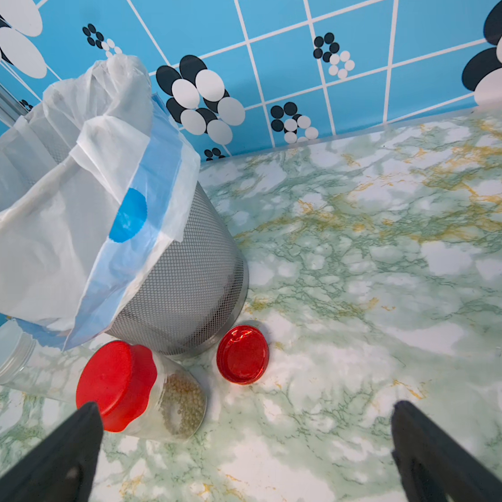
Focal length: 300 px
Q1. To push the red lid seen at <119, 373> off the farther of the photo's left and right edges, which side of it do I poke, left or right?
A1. left

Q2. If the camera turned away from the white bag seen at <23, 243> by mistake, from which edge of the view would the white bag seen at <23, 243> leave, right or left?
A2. left

